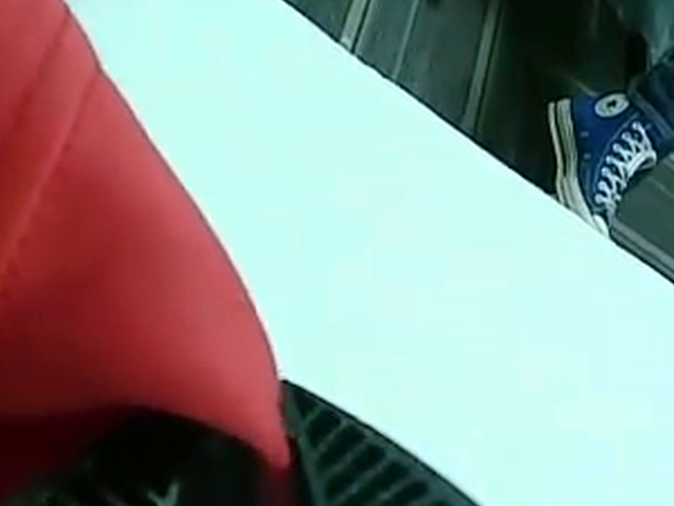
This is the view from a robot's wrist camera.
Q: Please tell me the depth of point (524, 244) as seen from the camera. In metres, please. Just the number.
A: 0.408
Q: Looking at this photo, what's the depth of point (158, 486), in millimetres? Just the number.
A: 111
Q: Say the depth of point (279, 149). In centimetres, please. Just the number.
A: 35.2
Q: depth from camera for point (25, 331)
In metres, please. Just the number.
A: 0.122
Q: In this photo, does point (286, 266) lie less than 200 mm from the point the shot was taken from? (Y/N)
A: N.
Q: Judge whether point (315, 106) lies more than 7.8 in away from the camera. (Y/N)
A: Y.
